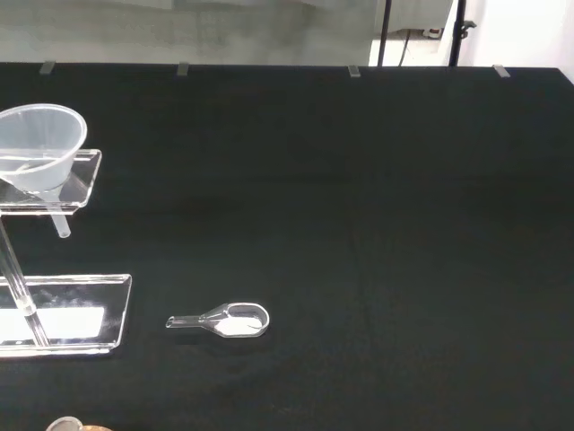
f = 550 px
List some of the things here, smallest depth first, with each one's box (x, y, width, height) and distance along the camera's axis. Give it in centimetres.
1. white plastic funnel: [0, 104, 87, 133]; 45.9 cm
2. clear acrylic stand: [0, 150, 132, 207]; 58.1 cm

